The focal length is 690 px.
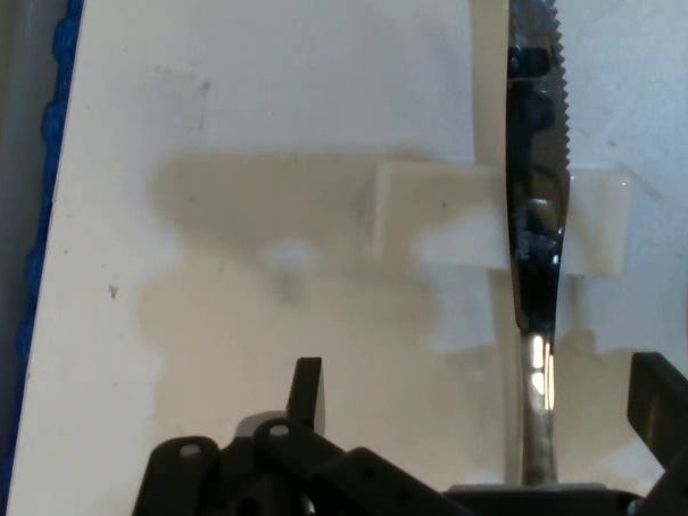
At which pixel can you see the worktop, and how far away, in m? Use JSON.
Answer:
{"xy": [257, 108], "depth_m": 0.225}

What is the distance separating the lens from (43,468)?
0.255 m

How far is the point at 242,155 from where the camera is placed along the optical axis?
228 mm

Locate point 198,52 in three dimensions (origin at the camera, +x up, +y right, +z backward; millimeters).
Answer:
(67, -47, -225)

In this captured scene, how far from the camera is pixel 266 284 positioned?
234 millimetres

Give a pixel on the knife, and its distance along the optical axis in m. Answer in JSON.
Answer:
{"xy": [537, 209], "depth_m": 0.202}

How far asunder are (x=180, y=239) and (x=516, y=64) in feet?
0.402

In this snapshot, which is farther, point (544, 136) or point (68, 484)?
point (68, 484)

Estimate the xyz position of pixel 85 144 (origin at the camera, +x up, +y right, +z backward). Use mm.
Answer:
(38, -87, -234)

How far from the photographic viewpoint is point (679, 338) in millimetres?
219

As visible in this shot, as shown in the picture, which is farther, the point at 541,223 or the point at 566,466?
the point at 566,466

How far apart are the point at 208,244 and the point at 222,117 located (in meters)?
0.043

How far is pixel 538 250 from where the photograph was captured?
204 mm

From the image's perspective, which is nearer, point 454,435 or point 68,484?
point 454,435

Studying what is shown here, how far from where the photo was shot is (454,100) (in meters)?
0.217

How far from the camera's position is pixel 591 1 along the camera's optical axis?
0.679 feet

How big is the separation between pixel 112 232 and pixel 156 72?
2.22 inches

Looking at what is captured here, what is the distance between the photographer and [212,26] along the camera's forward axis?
0.731 feet
